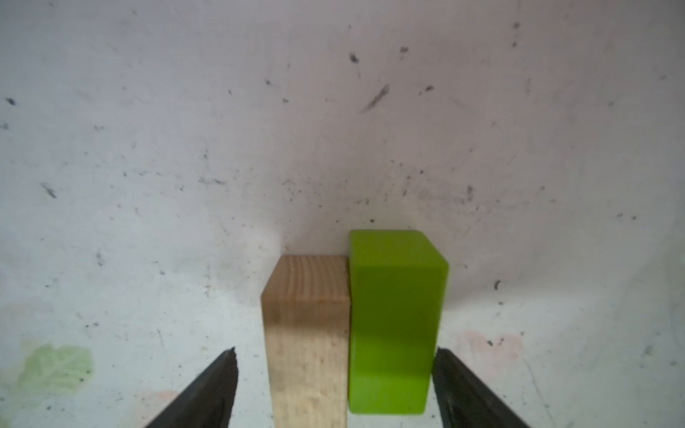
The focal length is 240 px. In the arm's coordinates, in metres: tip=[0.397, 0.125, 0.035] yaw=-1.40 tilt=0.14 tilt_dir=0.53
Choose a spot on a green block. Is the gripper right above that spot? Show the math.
Green block: at (398, 266)
Going straight down, the gripper lands at: (333, 363)
Error right in the picture ≈ 0.021 m
Error up in the picture ≈ 0.043 m
Picture right, in the arm's axes = (cos(yaw), sin(yaw)) = (cos(-1.40), sin(-1.40)) = (0.170, -0.985)
Picture up, in the arm's axes = (-sin(yaw), cos(yaw)) = (0.985, 0.170)
Move = error right × picture right + error up × picture up = 0.021 × (0.170, -0.985) + 0.043 × (0.985, 0.170) = (0.046, -0.013) m
Target = tip + move = (0.397, 0.125) + (0.046, -0.013) = (0.443, 0.112) m
Distance to move = √(0.046² + (-0.013)²) = 0.048 m
Lined up (within 0.02 m)? 0.048 ≥ 0.02, so no
